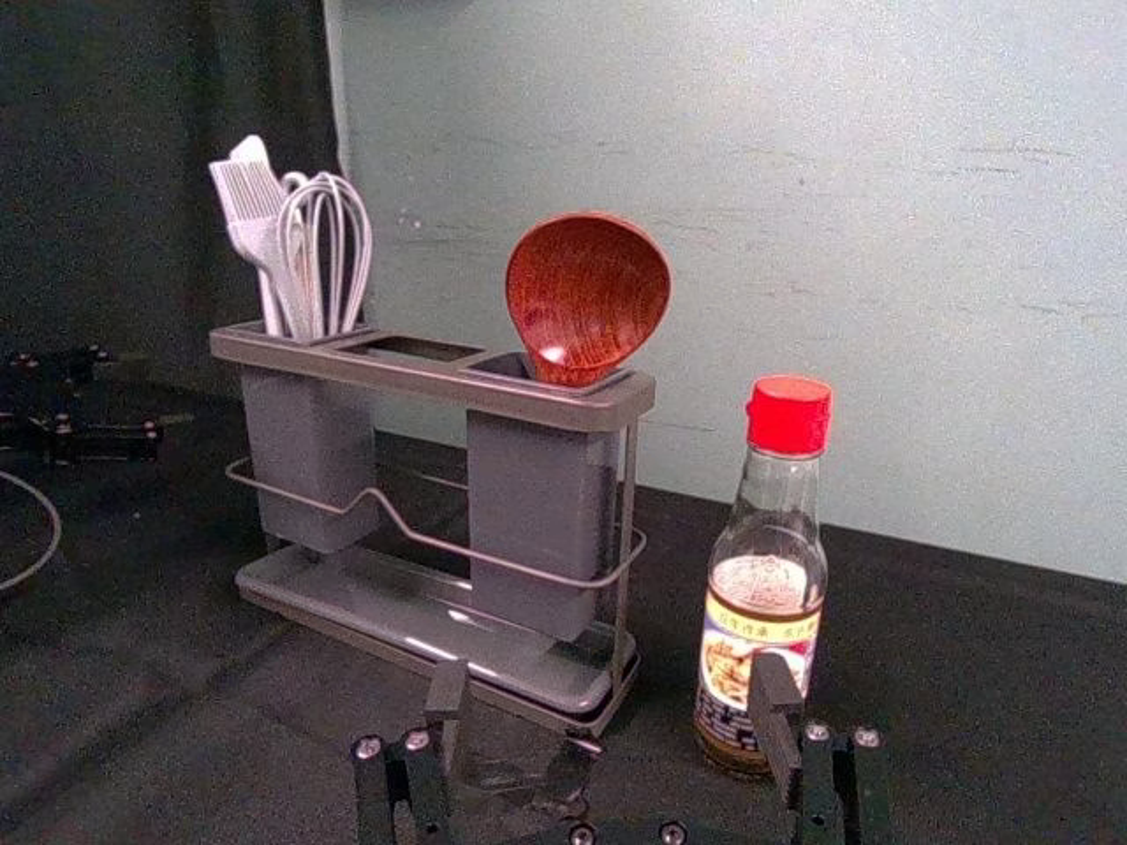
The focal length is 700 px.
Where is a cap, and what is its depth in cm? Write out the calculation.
Pixel: (788, 409)
Edge pixels: (749, 414), (830, 414)
Size in the image = 830 - 749 = 81 px
Physical size ≈ 2.6 cm
Distance = focal length × physical size / size in the image = 700 × 2.6 / 81 = 22.5 cm
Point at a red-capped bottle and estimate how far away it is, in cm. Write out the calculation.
Pixel: (765, 597)
Edge pixels: (709, 568), (826, 581)
Size in the image = √((826 - 709)² + (581 - 568)²) = 118 px
Physical size ≈ 4.2 cm
Distance = focal length × physical size / size in the image = 700 × 4.2 / 118 = 24.9 cm
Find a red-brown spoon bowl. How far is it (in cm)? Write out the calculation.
Pixel: (589, 273)
Edge pixels: (514, 324), (664, 262)
Size in the image = √((664 - 514)² + (324 - 262)²) = 162 px
Physical size ≈ 6.4 cm
Distance = focal length × physical size / size in the image = 700 × 6.4 / 162 = 27.7 cm
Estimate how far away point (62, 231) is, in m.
0.770
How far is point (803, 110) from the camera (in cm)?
71.8
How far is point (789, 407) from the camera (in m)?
0.225
